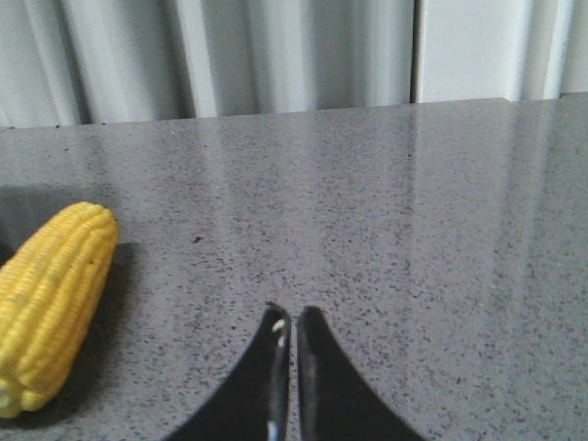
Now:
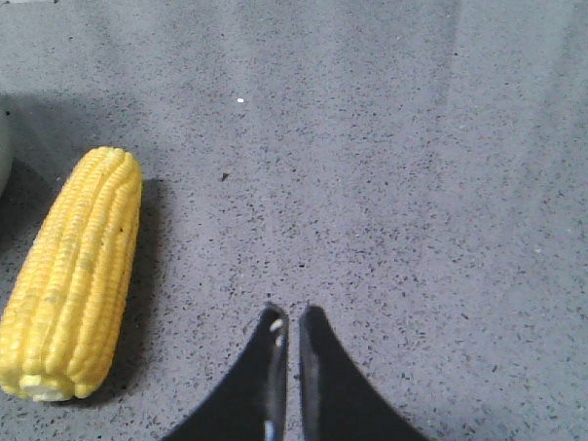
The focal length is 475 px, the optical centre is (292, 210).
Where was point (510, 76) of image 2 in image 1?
[457, 168]
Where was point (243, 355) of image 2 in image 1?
on the gripper
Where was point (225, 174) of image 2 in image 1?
[198, 238]
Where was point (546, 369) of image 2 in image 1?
[509, 378]
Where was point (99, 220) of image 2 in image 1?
[72, 249]
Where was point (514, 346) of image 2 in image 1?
[476, 360]
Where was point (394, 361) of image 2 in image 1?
hidden
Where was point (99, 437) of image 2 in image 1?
out of view
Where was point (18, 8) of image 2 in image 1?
[22, 131]
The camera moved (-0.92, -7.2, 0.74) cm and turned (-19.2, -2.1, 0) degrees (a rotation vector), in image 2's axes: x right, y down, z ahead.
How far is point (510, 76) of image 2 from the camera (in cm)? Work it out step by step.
Match in image 1: (457, 168)
Lens distortion: small
Corrected for the turn = (457, 168) rotated by (19.2, 2.1, 0) degrees = (493, -6)
Shift in y = -6 - 76 = -82 px
Pixels from centre = -6 - 210 = -216 px
Depth = (focal length × move down - pixels from centre × move ahead) / shift = (475 × (-7.2) - (-216) × 0.74) / (-82) = (-3420 - (-159.84)) / (-82) = -3260.16 / (-82) = 39.8 cm
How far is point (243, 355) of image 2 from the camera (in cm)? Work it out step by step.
Match in image 1: it moves with the camera, so can't triangulate
Depth by eye ≈ 8.9 cm
